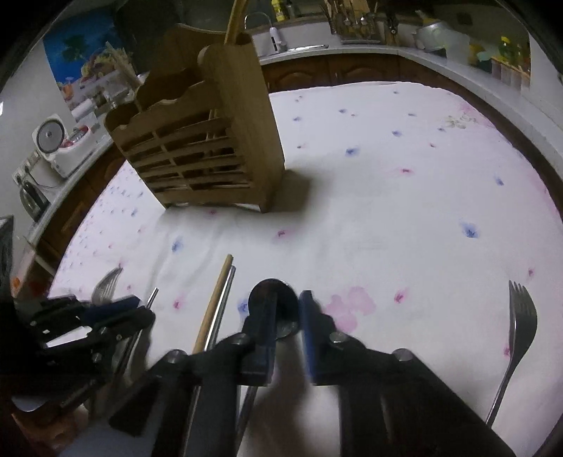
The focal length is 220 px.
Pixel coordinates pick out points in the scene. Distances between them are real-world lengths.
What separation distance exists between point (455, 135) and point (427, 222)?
0.17 metres

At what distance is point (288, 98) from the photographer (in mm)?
338

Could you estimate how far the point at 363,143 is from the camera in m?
0.21

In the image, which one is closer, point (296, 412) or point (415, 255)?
point (296, 412)

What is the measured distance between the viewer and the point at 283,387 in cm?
10.1

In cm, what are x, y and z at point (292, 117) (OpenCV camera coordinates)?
(1.0, -18.9, 29.3)

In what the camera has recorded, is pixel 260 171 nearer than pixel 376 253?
No

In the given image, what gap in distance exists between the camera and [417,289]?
0.11 metres

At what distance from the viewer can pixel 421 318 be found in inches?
4.05

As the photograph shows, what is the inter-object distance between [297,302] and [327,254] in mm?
42

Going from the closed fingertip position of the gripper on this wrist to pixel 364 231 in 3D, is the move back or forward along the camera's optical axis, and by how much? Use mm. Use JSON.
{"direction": "forward", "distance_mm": 19}

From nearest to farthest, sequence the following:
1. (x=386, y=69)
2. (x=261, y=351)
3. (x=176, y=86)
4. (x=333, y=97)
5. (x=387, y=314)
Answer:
(x=261, y=351), (x=387, y=314), (x=176, y=86), (x=333, y=97), (x=386, y=69)

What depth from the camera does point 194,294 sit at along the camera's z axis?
0.15 metres

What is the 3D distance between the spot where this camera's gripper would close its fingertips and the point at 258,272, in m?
0.03

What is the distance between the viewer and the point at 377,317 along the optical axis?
11.2cm

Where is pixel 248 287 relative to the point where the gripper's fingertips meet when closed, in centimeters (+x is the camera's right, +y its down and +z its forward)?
(-2.7, -0.5, 1.5)

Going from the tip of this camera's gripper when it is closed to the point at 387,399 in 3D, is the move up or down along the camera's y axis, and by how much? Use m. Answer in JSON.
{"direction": "down", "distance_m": 0.020}

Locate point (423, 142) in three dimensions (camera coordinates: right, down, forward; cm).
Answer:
(15.8, -11.3, 19.5)

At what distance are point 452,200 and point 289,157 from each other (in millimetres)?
171

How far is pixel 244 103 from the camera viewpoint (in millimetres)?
126

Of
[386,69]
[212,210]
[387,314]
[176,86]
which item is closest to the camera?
[387,314]

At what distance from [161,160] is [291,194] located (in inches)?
4.88

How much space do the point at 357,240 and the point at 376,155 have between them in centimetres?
10.9

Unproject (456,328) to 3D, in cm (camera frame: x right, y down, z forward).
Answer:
(10.2, 5.2, 9.1)

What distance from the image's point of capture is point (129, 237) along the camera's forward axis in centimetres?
21.7

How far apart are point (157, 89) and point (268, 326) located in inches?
7.42

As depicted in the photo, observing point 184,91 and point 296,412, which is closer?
point 296,412
